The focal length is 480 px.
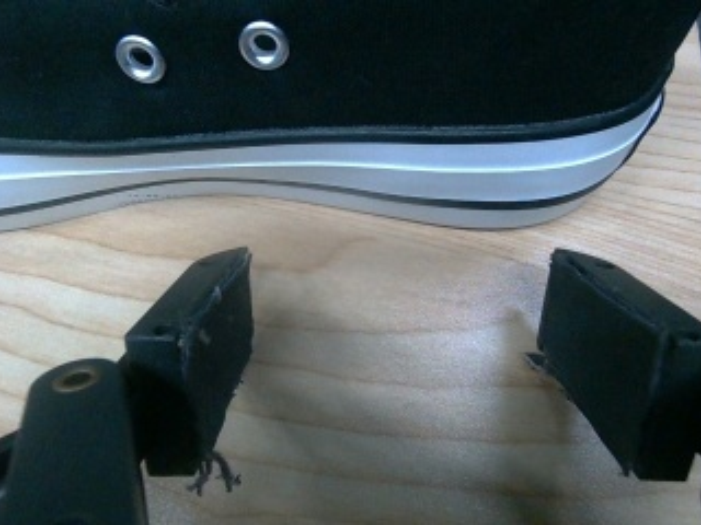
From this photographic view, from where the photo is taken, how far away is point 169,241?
0.12m

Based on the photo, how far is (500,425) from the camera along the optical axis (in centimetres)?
9.7

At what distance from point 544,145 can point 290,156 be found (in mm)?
52

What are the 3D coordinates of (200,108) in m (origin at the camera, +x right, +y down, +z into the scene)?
(-0.029, -0.030, 0.092)

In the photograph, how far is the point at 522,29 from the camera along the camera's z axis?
7.9 centimetres

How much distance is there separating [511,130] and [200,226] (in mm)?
77

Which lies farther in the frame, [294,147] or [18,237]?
[18,237]

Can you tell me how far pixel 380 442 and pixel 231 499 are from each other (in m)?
0.03

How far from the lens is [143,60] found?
0.09 m

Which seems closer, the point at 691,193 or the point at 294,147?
the point at 294,147

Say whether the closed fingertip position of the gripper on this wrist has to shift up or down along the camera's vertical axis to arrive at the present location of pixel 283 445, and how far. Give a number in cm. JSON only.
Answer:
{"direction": "down", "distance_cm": 2.9}

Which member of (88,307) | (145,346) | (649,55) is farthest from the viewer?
(88,307)

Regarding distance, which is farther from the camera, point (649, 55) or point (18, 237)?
point (18, 237)

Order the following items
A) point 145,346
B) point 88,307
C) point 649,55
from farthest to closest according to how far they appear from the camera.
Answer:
1. point 88,307
2. point 649,55
3. point 145,346

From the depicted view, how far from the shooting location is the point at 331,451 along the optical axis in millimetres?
95

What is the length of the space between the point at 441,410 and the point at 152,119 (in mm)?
83

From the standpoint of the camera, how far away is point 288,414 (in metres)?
0.10

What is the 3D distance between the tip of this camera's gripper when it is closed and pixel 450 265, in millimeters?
18

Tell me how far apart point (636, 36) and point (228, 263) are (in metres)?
0.08

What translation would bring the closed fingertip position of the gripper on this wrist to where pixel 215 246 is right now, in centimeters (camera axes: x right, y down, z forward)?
(-4.2, -1.3, 0.7)

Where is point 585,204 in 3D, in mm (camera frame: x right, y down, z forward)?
(61, -15, 123)

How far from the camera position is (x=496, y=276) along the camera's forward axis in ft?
0.37

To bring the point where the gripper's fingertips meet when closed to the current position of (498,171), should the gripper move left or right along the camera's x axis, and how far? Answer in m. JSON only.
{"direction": "right", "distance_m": 0.022}

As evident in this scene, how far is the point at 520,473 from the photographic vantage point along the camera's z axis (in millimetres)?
93

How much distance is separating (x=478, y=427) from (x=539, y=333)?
25 mm

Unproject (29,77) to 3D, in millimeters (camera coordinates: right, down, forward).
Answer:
(-60, -35, 88)

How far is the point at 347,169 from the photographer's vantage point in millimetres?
104
